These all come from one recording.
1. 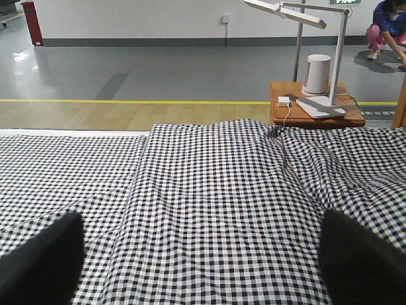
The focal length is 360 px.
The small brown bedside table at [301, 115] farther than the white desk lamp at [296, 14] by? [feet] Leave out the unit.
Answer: 1.0
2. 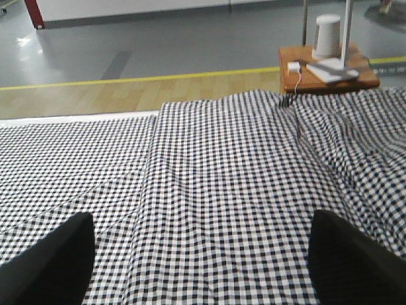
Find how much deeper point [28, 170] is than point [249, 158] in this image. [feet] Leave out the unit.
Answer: 0.8
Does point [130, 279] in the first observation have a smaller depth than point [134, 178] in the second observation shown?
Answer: yes
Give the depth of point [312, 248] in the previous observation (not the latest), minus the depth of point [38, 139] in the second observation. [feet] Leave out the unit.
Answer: -2.0
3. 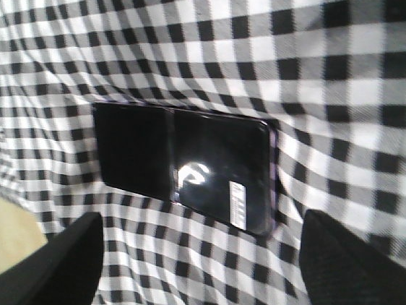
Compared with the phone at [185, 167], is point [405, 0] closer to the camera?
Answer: yes
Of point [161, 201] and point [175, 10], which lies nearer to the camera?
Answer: point [175, 10]
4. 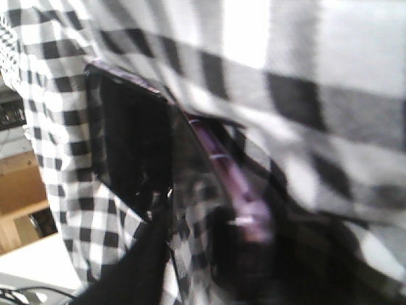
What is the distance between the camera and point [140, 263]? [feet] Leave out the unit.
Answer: 0.3
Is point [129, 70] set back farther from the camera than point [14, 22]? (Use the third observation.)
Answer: no
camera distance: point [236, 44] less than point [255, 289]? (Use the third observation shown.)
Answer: yes
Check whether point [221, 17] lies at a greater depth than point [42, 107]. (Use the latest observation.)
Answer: no
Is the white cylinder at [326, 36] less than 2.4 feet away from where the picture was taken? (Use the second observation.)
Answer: no
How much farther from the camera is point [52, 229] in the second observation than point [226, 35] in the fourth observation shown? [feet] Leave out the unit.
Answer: 3.1
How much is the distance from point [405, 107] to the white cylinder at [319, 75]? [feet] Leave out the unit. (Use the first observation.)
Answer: 1.6
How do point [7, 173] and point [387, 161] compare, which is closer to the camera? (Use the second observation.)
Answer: point [387, 161]
